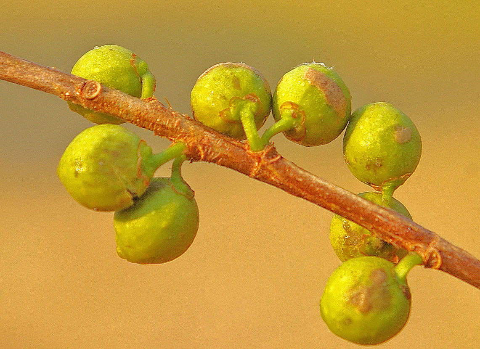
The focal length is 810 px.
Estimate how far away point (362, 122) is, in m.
0.103
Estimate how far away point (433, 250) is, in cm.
9.5
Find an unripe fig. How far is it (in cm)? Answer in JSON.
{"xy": [368, 298], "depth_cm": 9.1}
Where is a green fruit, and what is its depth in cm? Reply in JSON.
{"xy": [105, 167], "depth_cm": 9.1}
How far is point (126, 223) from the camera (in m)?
0.095
